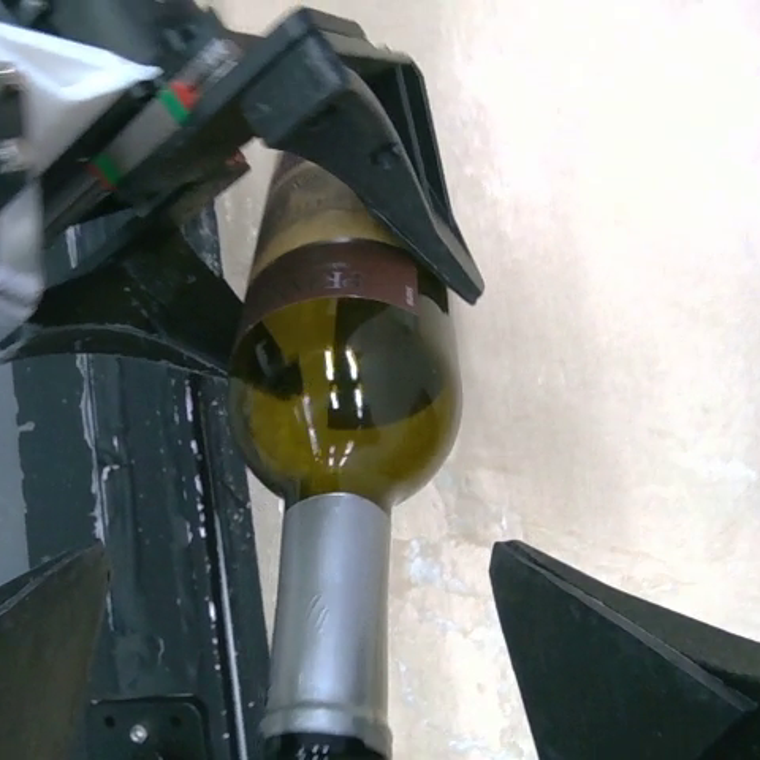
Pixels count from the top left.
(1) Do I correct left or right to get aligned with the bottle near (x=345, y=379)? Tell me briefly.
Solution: Right.
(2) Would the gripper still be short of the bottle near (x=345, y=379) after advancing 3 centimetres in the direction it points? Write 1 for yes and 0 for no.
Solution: 1
